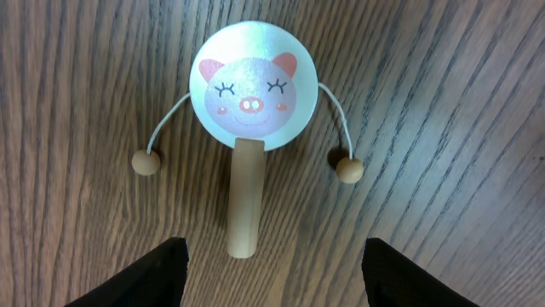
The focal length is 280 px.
| shift to point the jaws at the pig drum at (x=254, y=89) | 0.6 cm left and 4.8 cm up |
| the pig drum at (x=254, y=89) forward distance from tips along the gripper's axis | 3.7 cm |
